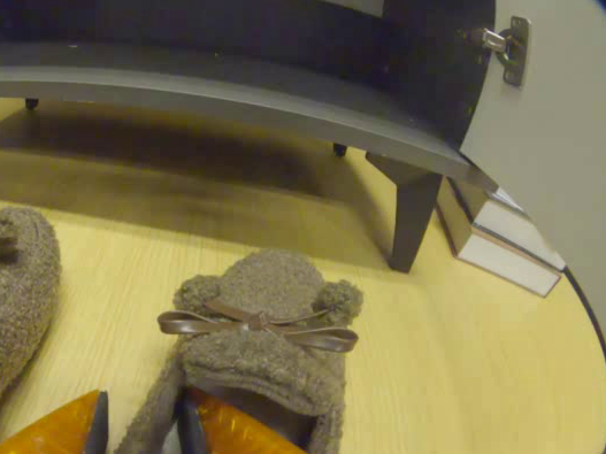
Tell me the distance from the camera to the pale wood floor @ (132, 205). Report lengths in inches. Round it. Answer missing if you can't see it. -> 11 inches
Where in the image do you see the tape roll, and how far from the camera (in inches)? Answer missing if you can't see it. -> missing
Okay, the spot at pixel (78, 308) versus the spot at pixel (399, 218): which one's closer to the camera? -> the spot at pixel (78, 308)
